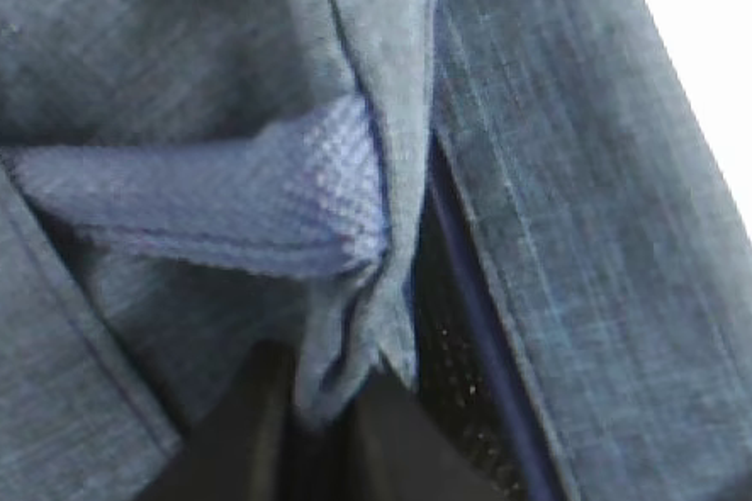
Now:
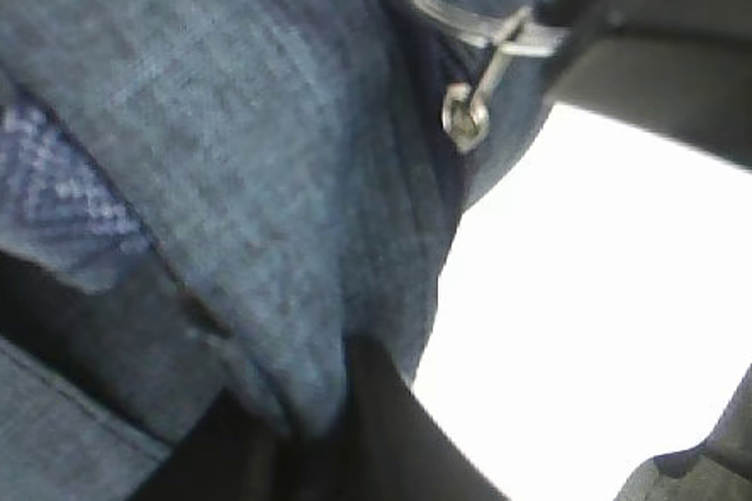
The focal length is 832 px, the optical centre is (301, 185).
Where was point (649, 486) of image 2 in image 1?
out of view
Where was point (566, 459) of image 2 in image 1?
out of view
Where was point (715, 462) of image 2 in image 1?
out of view
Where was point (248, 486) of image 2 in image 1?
on the gripper
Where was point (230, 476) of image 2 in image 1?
on the gripper
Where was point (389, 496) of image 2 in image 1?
on the gripper
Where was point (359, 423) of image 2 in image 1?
on the gripper
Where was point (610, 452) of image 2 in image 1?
out of view
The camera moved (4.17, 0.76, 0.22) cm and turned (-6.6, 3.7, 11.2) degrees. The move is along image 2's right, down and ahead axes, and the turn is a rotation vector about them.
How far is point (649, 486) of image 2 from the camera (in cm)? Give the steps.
In image 1: out of view, so can't triangulate
Depth by eye ≈ 136.8 cm
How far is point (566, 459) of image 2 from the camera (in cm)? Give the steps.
In image 1: out of view, so can't triangulate
Depth by eye ≈ 34.9 cm
